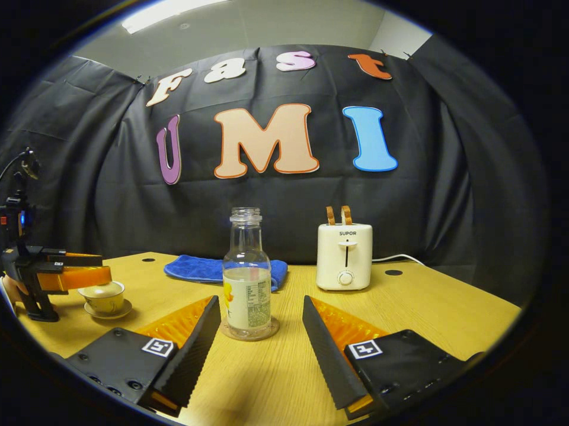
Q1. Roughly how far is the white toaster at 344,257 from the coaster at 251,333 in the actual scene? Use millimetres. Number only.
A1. 240

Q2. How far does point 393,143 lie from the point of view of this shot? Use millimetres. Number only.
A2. 517

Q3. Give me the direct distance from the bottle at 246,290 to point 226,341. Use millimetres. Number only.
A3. 97

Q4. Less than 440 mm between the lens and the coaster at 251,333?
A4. yes

